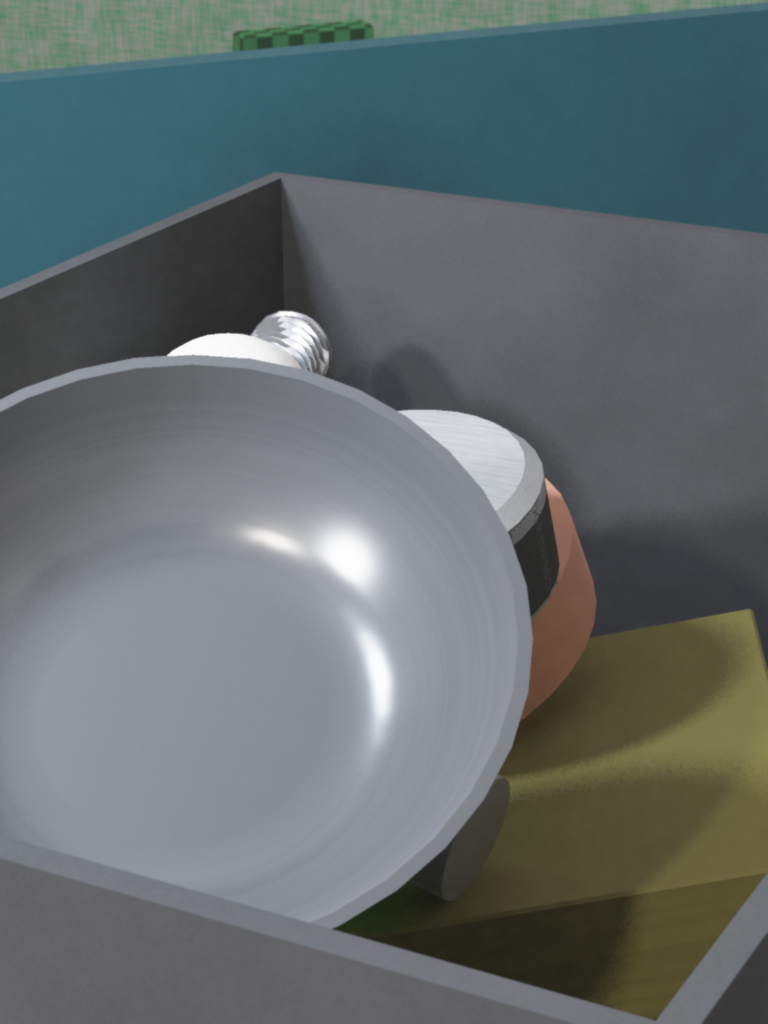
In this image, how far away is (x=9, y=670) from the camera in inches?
20.65

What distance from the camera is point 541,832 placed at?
56.3 centimetres

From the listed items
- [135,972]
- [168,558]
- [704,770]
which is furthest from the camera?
[704,770]

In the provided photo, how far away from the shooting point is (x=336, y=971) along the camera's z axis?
350 millimetres

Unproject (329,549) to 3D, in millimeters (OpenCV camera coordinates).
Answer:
(-12, 8, 534)

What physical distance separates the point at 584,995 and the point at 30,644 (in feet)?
0.474

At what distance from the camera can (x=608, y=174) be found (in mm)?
1289

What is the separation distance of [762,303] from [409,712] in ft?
0.823

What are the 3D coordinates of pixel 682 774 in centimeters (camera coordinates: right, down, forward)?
(7.2, 6.3, 57.7)

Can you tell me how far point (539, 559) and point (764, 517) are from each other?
161 millimetres

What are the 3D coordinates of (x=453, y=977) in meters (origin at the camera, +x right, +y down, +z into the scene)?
(0.010, 0.066, 0.343)

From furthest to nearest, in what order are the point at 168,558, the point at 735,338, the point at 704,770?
the point at 735,338, the point at 704,770, the point at 168,558

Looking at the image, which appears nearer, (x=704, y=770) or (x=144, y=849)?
(x=144, y=849)

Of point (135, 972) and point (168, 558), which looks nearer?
point (135, 972)

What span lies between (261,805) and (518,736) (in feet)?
0.436

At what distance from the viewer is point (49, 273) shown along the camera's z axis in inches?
26.65

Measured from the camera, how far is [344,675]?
522 millimetres

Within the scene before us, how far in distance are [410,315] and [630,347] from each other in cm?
7.6

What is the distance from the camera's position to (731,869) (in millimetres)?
524

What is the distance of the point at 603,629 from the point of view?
2.546 feet

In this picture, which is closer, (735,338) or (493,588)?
(493,588)

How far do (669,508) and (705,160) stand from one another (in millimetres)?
599

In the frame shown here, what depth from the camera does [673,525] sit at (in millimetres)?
751
